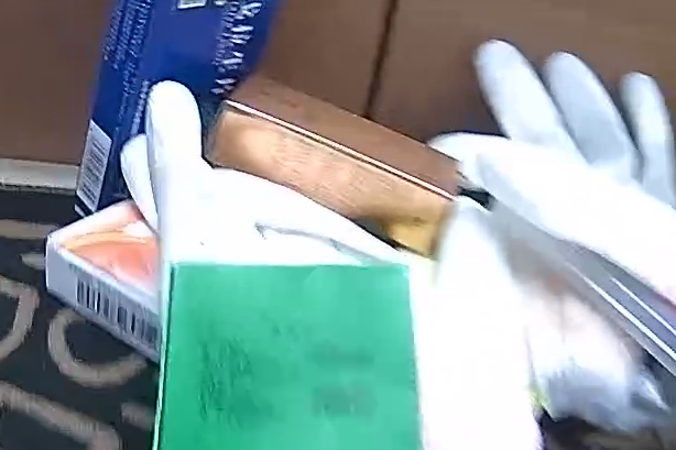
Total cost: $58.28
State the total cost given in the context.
The total cost is $58.28.
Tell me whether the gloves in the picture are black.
No, the gloves are white.
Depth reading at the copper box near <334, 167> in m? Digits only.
0.261
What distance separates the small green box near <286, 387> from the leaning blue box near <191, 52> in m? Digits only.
0.116
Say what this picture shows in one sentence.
White-gloved hands are among several colourful boxes, including green, copper and blue ones, in front of a brown surface.
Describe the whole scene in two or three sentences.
Two hands in white gloves are in the middle of the view, near a shiny copper-coloured box and a green box-like item in front. A dark blue box and a white and orange box with a barcode are on the left. Behind them is a brown surface, and a dark fabric with a tan pattern is visible at the lower left.
